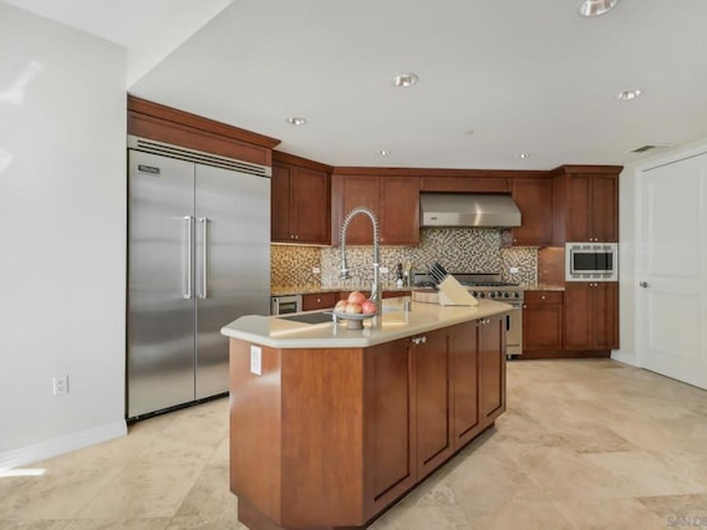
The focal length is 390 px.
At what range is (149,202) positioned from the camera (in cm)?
297

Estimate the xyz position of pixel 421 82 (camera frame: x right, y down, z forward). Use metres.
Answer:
(0.45, -1.21, 2.59)

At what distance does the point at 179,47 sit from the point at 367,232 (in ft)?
10.2

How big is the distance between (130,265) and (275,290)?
1.65 meters

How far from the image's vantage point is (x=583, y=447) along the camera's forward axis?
99.8 inches

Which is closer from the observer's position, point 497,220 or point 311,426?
point 311,426

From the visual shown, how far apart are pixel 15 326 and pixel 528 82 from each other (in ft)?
11.5

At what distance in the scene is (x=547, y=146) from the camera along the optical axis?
3983mm

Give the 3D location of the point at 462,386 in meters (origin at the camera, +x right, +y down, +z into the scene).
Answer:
(0.65, 0.73, 2.34)

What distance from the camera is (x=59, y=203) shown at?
2488 millimetres

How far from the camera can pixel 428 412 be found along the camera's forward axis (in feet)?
6.73

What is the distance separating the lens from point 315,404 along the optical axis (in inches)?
64.6

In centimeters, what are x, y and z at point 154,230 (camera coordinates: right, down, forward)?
(-149, -26, 299)

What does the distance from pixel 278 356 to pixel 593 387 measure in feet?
11.5

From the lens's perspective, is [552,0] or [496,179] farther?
[496,179]

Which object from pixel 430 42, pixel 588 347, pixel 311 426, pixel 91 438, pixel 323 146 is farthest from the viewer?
pixel 588 347

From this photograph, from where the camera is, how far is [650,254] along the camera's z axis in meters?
4.40

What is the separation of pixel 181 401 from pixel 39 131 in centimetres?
211

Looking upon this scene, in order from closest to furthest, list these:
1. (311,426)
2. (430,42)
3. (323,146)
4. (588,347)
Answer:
(311,426), (430,42), (323,146), (588,347)

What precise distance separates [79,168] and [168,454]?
191cm

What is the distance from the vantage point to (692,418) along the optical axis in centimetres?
300

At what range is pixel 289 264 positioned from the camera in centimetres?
481
